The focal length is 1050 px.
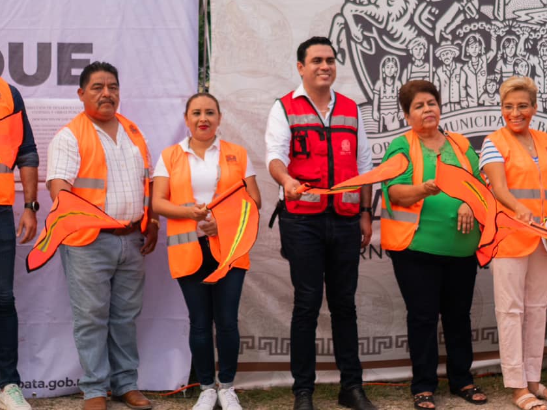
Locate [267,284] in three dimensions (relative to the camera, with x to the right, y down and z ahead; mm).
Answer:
(-28, 433, 5852)

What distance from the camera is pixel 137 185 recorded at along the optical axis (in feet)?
17.7

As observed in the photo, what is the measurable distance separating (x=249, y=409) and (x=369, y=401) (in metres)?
0.61

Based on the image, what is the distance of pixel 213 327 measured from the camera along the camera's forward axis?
5414mm

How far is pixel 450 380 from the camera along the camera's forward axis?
5558 millimetres

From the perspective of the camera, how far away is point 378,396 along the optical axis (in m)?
5.64

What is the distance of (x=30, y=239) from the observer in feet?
17.7

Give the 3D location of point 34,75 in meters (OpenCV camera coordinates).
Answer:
(-1.29, -0.70, 5.68)

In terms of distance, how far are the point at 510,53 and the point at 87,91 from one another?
2.48m

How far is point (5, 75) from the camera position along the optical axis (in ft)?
18.5

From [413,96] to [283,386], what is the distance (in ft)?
5.84

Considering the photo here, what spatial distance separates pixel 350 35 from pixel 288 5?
1.31 ft

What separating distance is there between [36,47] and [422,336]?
8.41 ft

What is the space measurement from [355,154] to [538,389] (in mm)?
1532

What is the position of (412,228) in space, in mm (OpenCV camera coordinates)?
(684, 115, 5157)

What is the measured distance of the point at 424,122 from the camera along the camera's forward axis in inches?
203

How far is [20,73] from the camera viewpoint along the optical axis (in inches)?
223

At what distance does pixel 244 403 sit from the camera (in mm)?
5541
